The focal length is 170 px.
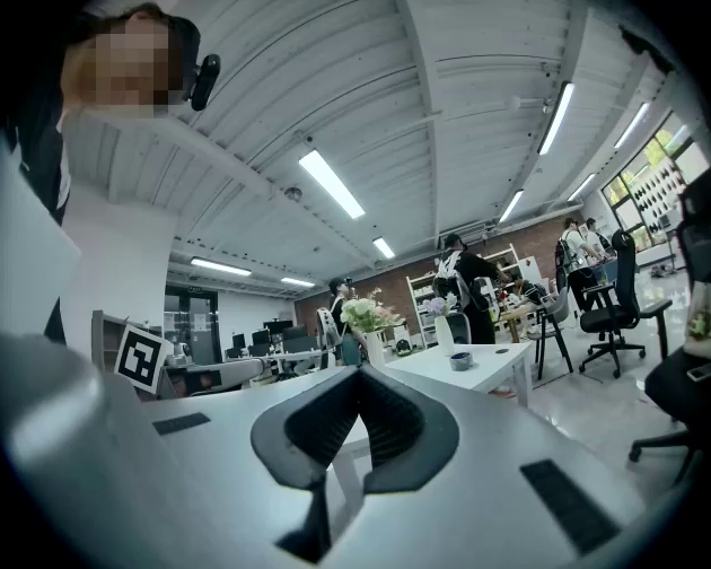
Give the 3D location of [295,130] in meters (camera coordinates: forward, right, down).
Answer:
(1.271, -0.598, -1.496)

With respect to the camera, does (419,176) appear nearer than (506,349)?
No

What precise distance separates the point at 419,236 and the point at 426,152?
2483 millimetres

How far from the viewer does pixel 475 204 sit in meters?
3.080

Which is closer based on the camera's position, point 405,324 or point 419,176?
point 419,176

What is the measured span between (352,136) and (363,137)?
0.421ft

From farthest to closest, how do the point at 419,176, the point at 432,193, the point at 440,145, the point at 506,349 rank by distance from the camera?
1. the point at 432,193
2. the point at 419,176
3. the point at 440,145
4. the point at 506,349

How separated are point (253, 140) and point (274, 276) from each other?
10.541 ft

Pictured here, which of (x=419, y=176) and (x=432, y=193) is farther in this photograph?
(x=432, y=193)

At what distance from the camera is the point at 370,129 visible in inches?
55.95

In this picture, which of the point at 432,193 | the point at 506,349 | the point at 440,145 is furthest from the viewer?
the point at 432,193

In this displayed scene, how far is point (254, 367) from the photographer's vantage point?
206mm

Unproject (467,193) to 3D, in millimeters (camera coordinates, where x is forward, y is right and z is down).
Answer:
(2692, 2163, -1755)

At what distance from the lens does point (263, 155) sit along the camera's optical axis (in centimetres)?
142.8

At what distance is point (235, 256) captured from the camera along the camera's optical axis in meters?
3.124

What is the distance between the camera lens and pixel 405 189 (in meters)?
2.437

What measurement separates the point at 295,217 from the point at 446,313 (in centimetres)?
234.4

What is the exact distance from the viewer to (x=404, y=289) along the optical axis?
15.484 feet

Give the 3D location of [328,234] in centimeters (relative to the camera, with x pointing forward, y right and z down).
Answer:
(304.0, -48.9, -92.1)

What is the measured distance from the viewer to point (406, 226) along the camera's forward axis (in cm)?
356.1

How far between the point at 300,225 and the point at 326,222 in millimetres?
455

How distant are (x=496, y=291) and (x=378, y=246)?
3309 mm

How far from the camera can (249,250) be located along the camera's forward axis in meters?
3.064
